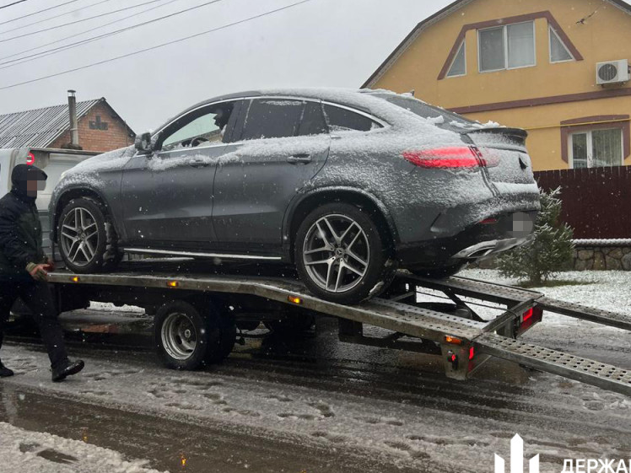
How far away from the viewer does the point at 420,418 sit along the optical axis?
4811mm

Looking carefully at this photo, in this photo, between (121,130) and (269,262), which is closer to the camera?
(269,262)

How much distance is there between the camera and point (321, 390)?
5.59 meters

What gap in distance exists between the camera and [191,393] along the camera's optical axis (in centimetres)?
556

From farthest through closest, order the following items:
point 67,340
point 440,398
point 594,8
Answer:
point 594,8 → point 67,340 → point 440,398

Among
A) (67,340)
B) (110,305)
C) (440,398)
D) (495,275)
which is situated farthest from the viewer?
(495,275)

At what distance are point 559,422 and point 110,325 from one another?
565 cm

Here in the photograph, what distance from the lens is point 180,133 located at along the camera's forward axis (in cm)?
642

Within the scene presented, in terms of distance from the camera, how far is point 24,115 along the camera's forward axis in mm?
41181

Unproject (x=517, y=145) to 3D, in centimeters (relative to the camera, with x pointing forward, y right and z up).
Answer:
(567, 159, 72)

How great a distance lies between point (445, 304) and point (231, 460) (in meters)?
2.57

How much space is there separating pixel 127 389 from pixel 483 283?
315 cm

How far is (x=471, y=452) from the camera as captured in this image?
164 inches

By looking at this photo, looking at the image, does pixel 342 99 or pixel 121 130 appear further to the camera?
pixel 121 130

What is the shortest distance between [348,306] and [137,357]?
2750 millimetres

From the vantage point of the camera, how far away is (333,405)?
17.0ft

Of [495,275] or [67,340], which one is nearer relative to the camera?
[67,340]

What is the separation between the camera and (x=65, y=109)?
39.3 m

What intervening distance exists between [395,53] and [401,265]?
627 inches

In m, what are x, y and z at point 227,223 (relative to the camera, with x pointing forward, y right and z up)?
(5.80, -0.71, 0.11)

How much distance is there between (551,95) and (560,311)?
44.1ft

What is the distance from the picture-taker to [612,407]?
4.97 meters

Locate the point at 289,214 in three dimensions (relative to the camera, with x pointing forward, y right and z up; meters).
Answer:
(5.42, -0.19, 0.16)
